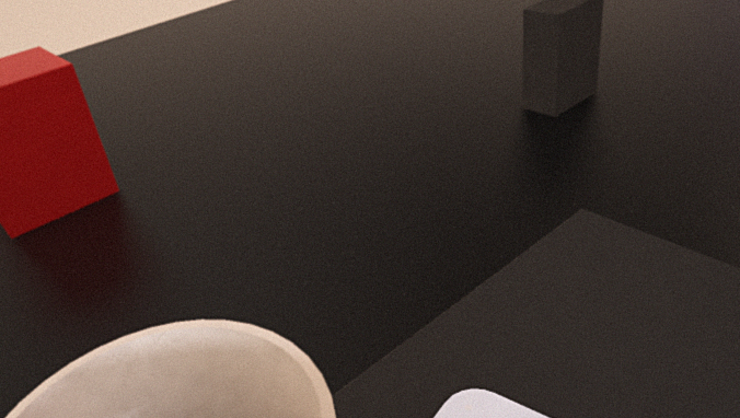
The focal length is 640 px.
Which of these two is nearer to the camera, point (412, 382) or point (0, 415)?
point (412, 382)

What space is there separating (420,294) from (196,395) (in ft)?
5.063

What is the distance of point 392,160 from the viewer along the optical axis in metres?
2.362

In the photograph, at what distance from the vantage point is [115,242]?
2100 millimetres

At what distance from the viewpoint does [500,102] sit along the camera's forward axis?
2.679 meters

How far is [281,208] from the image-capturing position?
2.163 m

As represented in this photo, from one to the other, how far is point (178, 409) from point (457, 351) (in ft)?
0.497

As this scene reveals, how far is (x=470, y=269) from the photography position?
1.780 metres

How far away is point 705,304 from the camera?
316 millimetres

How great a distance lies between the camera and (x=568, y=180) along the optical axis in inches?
83.16

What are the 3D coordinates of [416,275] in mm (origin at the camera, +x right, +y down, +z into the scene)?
(129, 184, 1785)

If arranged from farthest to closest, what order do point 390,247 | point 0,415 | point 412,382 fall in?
point 390,247 → point 0,415 → point 412,382

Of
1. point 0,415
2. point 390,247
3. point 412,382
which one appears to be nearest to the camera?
point 412,382

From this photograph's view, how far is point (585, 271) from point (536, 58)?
2.242 meters

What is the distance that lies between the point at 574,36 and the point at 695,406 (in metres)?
2.332

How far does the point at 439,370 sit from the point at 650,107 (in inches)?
96.96

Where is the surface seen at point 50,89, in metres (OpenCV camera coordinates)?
(-1.077, -0.404, 2.105)

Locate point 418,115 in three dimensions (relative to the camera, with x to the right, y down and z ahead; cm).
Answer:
(20.3, -39.1, 266.4)

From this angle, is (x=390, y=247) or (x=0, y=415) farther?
(x=390, y=247)

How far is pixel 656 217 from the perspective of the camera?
1.890 meters

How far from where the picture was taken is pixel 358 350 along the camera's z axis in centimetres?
156.6

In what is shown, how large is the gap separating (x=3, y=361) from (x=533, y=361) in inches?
69.20
